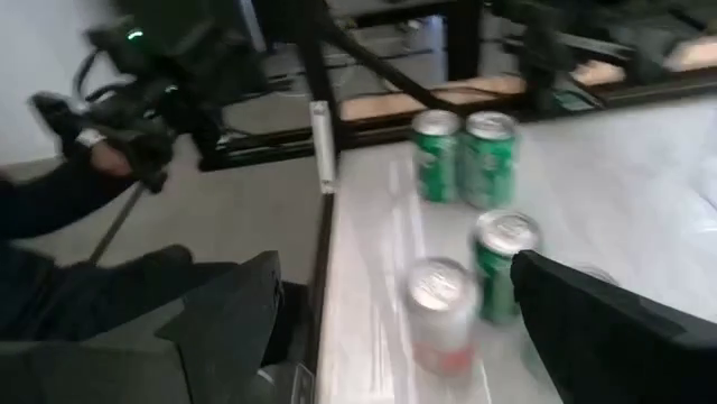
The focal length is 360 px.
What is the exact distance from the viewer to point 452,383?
0.366 m

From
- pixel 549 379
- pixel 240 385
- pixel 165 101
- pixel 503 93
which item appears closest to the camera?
pixel 240 385

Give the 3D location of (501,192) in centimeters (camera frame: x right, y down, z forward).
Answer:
(17.5, -1.3, 46.6)

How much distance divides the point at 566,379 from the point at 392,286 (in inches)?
14.80

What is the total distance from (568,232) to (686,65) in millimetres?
481

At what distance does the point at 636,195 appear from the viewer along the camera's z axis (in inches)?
19.06

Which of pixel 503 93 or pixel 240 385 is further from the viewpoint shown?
pixel 503 93

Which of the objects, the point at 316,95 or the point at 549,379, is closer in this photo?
the point at 549,379

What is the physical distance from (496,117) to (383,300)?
271mm

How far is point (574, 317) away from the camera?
0.079m

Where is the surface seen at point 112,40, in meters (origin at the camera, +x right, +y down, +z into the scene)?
(-0.361, -0.232, 0.521)

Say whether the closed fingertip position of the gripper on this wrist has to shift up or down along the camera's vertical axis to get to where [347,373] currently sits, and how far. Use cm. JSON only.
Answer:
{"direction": "down", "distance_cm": 16.4}

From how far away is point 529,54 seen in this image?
41.6 centimetres

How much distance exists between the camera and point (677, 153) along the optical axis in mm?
525

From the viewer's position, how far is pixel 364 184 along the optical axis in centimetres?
59.3

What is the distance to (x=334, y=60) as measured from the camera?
1.854 feet

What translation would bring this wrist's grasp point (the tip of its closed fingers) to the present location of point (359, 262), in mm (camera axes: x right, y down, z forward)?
(-17, 60, 379)

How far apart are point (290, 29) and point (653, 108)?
0.599 m

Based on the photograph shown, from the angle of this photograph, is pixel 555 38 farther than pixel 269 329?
Yes

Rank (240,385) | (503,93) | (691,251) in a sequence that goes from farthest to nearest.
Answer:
(503,93) > (691,251) > (240,385)

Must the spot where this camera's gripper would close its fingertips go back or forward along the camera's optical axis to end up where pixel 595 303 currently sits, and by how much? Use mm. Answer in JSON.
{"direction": "back", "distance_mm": 37}

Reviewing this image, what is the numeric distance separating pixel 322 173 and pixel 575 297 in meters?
0.527

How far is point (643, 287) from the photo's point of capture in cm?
39.7

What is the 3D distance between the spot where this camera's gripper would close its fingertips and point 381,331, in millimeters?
333

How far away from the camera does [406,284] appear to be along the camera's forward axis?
315 millimetres

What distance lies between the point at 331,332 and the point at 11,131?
206.3 centimetres

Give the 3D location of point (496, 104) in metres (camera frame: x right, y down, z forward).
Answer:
(0.250, -0.183, 0.686)
